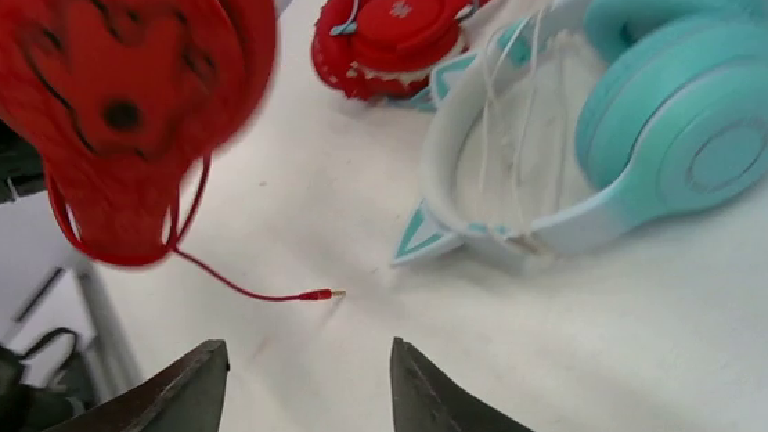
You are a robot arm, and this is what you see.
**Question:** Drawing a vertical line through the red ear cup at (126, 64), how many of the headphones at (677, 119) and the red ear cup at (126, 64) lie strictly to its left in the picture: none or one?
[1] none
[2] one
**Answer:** [1]

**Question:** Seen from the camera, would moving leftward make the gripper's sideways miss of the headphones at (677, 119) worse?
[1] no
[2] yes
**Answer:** [2]

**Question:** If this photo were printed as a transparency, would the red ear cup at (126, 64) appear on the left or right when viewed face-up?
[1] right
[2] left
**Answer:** [2]

